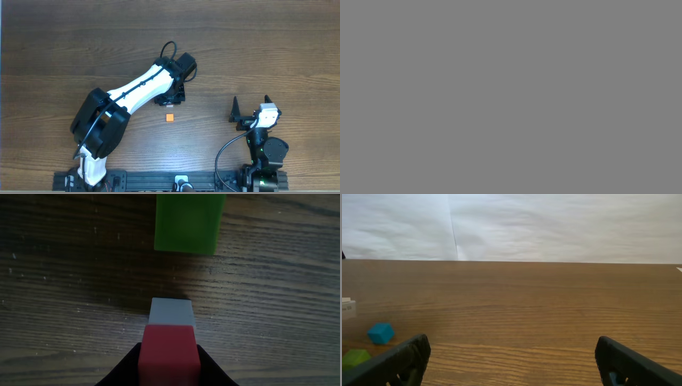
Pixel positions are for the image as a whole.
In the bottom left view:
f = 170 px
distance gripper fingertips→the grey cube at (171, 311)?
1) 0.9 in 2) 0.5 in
1
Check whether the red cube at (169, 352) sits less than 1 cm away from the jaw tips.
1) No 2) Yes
1
